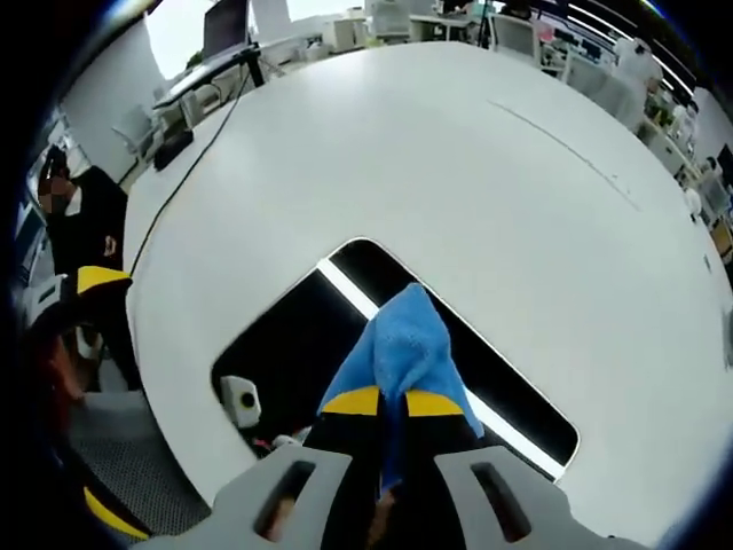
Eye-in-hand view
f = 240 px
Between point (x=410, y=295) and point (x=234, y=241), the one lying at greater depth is point (x=234, y=241).
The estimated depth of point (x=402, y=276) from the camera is 15.7 cm.
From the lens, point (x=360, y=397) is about 9.4 cm away.
